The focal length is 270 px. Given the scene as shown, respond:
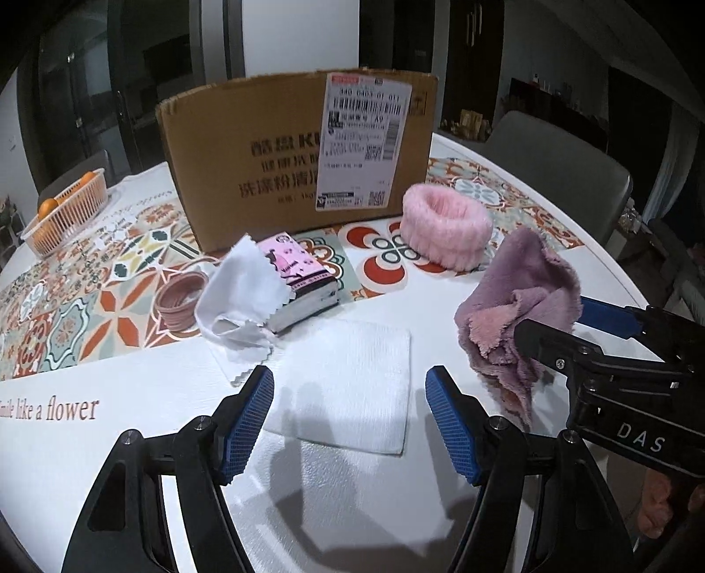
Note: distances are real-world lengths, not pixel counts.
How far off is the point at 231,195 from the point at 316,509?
224 millimetres

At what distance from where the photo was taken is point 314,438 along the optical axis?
129 millimetres

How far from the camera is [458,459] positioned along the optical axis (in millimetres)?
73

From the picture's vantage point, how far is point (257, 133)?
6.51 inches

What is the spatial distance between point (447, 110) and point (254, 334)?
269.9 centimetres

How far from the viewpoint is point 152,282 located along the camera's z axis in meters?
0.208

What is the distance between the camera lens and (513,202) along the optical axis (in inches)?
12.74

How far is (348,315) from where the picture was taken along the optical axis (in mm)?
185

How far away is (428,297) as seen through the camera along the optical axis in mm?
197

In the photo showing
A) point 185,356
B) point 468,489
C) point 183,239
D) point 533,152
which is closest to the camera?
point 468,489

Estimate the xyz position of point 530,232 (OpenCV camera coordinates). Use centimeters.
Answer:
(13.2, -4.9, 16.1)

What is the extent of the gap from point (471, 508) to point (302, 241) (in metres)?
0.240

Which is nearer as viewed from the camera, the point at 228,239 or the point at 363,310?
the point at 363,310

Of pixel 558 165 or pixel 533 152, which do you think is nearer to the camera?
pixel 558 165

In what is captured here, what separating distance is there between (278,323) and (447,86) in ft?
8.765

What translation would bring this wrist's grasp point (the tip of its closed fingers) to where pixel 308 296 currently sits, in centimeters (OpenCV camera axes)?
(-2.5, -3.7, 3.7)

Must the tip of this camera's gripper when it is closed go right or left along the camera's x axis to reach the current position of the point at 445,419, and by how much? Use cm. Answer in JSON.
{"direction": "right", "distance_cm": 3.6}

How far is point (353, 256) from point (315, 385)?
117 mm

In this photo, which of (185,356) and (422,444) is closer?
(422,444)

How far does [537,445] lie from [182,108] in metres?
0.263

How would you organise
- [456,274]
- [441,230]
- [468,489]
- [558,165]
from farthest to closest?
[558,165] → [456,274] → [441,230] → [468,489]

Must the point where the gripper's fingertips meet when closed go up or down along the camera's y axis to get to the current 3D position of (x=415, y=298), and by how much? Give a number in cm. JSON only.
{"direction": "up", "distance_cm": 3.6}

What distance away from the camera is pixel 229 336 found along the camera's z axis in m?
0.152

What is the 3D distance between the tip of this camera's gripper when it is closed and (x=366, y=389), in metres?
0.026

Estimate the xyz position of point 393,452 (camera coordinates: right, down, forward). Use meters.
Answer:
(0.023, 0.078, 0.123)

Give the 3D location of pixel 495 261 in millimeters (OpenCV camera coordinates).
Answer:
(102, -27, 170)

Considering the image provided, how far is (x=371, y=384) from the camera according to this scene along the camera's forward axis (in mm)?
151
